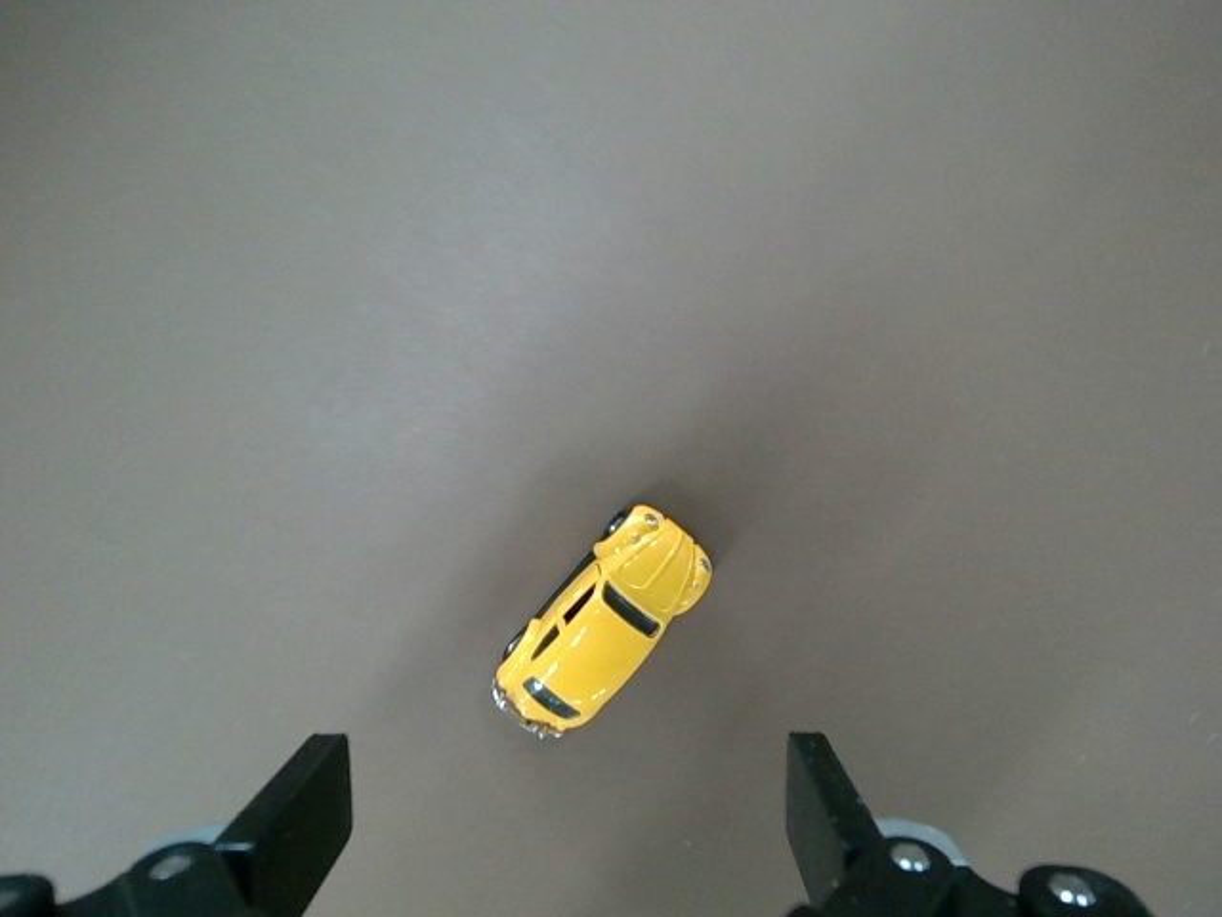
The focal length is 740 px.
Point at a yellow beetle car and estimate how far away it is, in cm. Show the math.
Position in the image: (602, 619)
Edges: (520, 722), (683, 528)
Span in pixels = sqrt((683 - 520)^2 + (722 - 528)^2) = 253 px
Physical span ≈ 11.1 cm
Depth = focal length * physical span / span in pixels = 740 * 11.1 / 253 = 32.5 cm
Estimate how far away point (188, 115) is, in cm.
28.9
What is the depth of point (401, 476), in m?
0.315
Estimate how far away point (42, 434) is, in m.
0.299
